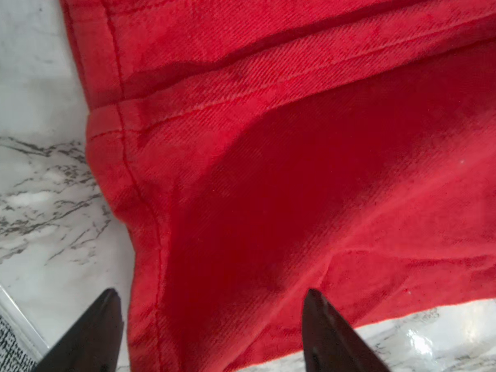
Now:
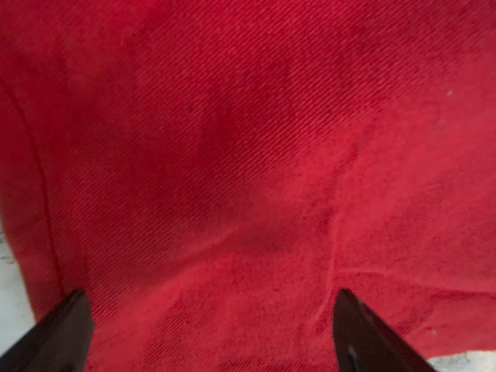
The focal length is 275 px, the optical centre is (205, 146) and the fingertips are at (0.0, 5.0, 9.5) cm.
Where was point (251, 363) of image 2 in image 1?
[271, 329]
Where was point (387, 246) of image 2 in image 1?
[370, 230]
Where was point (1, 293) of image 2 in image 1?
[73, 288]
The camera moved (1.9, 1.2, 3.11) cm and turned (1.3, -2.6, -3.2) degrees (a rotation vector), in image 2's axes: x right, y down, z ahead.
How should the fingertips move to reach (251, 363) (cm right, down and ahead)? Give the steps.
Same point in image 1: (271, 329)
Lens distortion: small
Without the rotation = (271, 329) rotated by (-1.3, 2.6, 3.2) degrees = (275, 344)
Shift in x = 275 - 251 = 24 px
Pixels from centre = 275 - 205 = 70 px
Depth = (focal length × move right - pixels from centre × move ahead) / shift = (275 × 1.9 - 70 × 3.11) / 24 = (522.5 - 217.7) / 24 = 304.8 / 24 = 12.7 cm
Right of the camera ≈ 2.1 cm
Down from the camera ≈ 9.4 cm
From the fingertips = (right, down, depth) - fingertips = (2.1, 9.4, 12.7) - (0.0, 5.0, 9.5) = (2.1, 4.4, 3.2) cm
Between the fingers? no
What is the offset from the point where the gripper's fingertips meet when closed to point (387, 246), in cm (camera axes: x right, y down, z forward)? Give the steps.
Same point in image 1: (370, 230)
Lens distortion: small
Without the rotation = (370, 230) rotated by (-1.3, 2.6, 3.2) degrees = (383, 249)
Shift in x = 383 - 387 = -4 px, too small to triangulate
Estimated depth ≈ 11.6 cm
Right of the camera ≈ 7.6 cm
Down from the camera ≈ 4.0 cm
From the fingertips = (right, down, depth) - fingertips = (7.6, 4.0, 11.6) - (0.0, 5.0, 9.5) = (7.6, -1.0, 2.1) cm
Between the fingers? no
